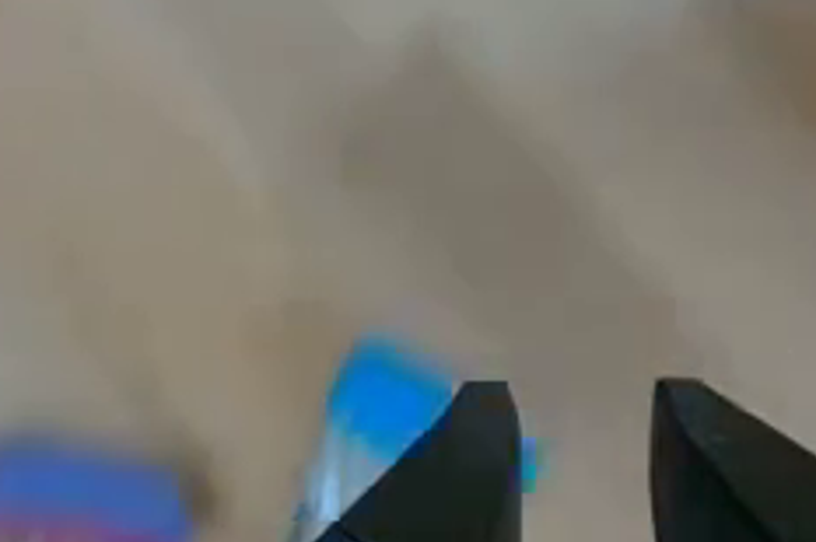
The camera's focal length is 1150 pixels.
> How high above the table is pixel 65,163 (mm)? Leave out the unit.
0
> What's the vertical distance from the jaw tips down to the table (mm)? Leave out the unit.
50
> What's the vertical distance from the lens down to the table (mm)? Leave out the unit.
145
